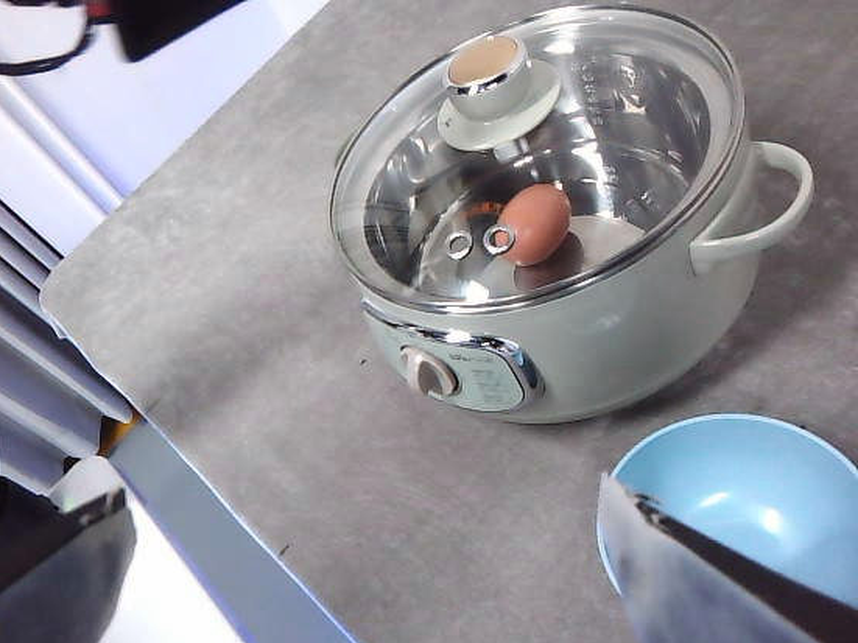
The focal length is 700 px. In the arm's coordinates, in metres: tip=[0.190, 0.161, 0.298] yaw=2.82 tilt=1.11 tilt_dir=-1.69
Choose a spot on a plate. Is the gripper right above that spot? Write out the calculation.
Plate: pixel (732, 498)
Where the gripper would land: below the image
Offset right in the image ≈ 0.102 m
Offset up in the image ≈ 0.121 m
Image right, in the arm's axes = (cos(yaw), sin(yaw)) = (cos(2.82), sin(2.82)) = (-0.949, 0.316)
Image up, in the arm's axes = (-sin(yaw), cos(yaw)) = (-0.316, -0.949)
Move = offset right × image right + offset up × image up = 0.102 × (-0.949, 0.316) + 0.121 × (-0.316, -0.949) = (-0.135, -0.083) m
New position = tip + move = (0.190, 0.161) + (-0.135, -0.083) = (0.055, 0.078) m
Length of the move = √((-0.135)² + (-0.083)²) = 0.158 m
Lined up (within 0.02 m)? 0.158 ≥ 0.02, so no
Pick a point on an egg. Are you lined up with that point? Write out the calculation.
Egg: pixel (534, 221)
Where the gripper would land: below the image
Offset right in the image ≈ 0.038 m
Offset up in the image ≈ 0.286 m
Image right, in the arm's axes = (cos(yaw), sin(yaw)) = (cos(2.82), sin(2.82)) = (-0.949, 0.316)
Image up, in the arm's axes = (-sin(yaw), cos(yaw)) = (-0.316, -0.949)
Move = offset right × image right + offset up × image up = 0.038 × (-0.949, 0.316) + 0.286 × (-0.316, -0.949) = (-0.126, -0.259) m
New position = tip + move = (0.190, 0.161) + (-0.126, -0.259) = (0.064, -0.098) m
Length of the move = √((-0.126)² + (-0.259)²) = 0.288 m
Lined up (within 0.02 m)? 0.288 ≥ 0.02, so no
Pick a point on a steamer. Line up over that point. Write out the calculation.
Steamer: pixel (564, 248)
Where the gripper would land: below the image
Offset right in the image ≈ 0.052 m
Offset up in the image ≈ 0.308 m
Image right, in the arm's axes = (cos(yaw), sin(yaw)) = (cos(2.82), sin(2.82)) = (-0.949, 0.316)
Image up, in the arm's axes = (-sin(yaw), cos(yaw)) = (-0.316, -0.949)
Move = offset right × image right + offset up × image up = 0.052 × (-0.949, 0.316) + 0.308 × (-0.316, -0.949) = (-0.147, -0.276) m
New position = tip + move = (0.190, 0.161) + (-0.147, -0.276) = (0.043, -0.115) m
Length of the move = √((-0.147)² + (-0.276)²) = 0.313 m
Lined up to begin with (within 0.02 m)? 0.313 ≥ 0.02, so no
